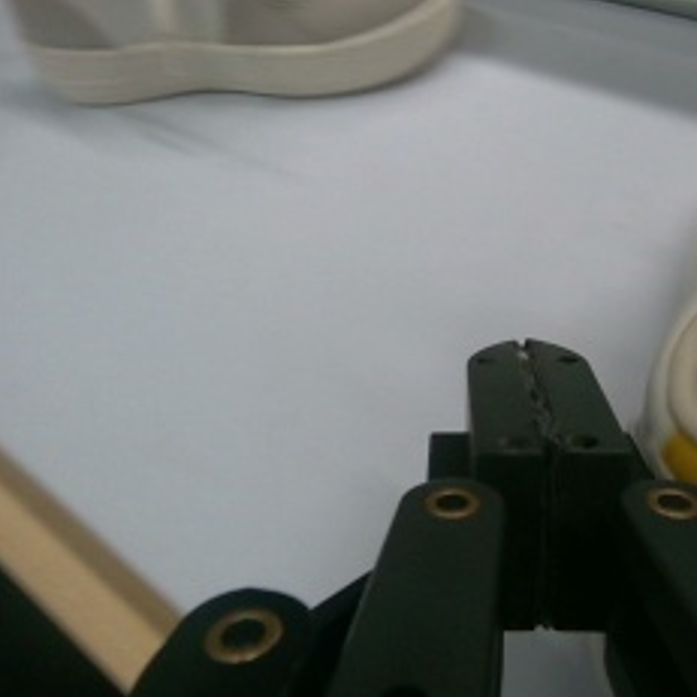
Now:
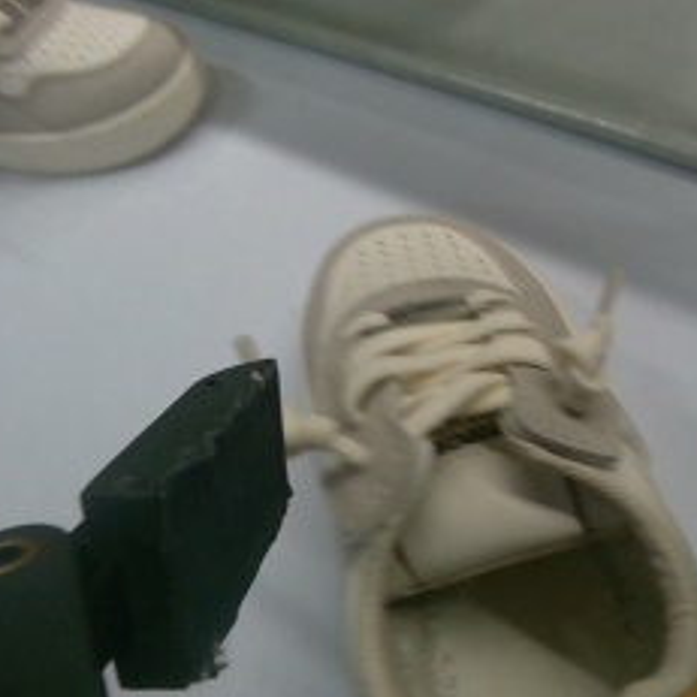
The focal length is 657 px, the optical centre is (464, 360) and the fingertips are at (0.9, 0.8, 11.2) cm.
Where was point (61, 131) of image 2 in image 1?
[322, 42]
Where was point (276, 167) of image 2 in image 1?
[546, 91]
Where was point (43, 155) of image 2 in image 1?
[293, 72]
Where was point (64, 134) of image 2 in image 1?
[325, 46]
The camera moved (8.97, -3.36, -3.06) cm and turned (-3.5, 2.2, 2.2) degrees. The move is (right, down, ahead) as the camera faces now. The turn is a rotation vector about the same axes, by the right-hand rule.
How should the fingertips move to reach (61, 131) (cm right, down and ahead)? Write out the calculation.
Same point in image 1: (322, 42)
Lens distortion: small
Corrected for the turn = (322, 42) rotated by (3.5, -2.2, -2.2) degrees = (277, -6)
Parallax in x = 277 − 61 = 216 px
Pixels from centre = 277 − 464 = -187 px
Depth = (focal length × move right − pixels from centre × move ahead) / parallax = (657 × 8.97 − (-187) × (-3.06)) / 216 = (5893.29 − 572.22) / 216 = 5321.07 / 216 = 24.6 cm
Right of the camera ≈ -15.3 cm
Down from the camera ≈ -8.7 cm
Offset = (right, down, depth) − fingertips = (-15.3, -8.7, 24.6) − (0.9, 0.8, 11.2) = (-16.2, -9.5, 13.4) cm
Would the fingertips close on that exact spot? no
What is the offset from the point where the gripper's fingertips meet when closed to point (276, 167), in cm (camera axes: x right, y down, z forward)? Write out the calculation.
Same point in image 1: (546, 91)
Lens distortion: small
Corrected for the turn = (546, 91) rotated by (3.5, -2.2, -2.2) degrees = (511, 41)
Parallax in x = 511 − 276 = 235 px
Pixels from centre = 511 − 464 = 47 px
Depth = (focal length × move right − pixels from centre × move ahead) / parallax = (657 × 8.97 − 47 × (-3.06)) / 235 = (5893.29 − (-143.82)) / 235 = 6037.11 / 235 = 25.7 cm
Right of the camera = (x − centre x) × depth / focal length = (276 − 464) × 25.7 / 657 = -7.4 cm
Down from the camera = (y − centre y) × depth / focal length = (167 − 360) × 25.7 / 657 = -7.5 cm
Offset = (right, down, depth) − fingertips = (-7.4, -7.5, 25.7) − (0.9, 0.8, 11.2) = (-8.3, -8.3, 14.5) cm
Would the fingertips close on that exact spot? no
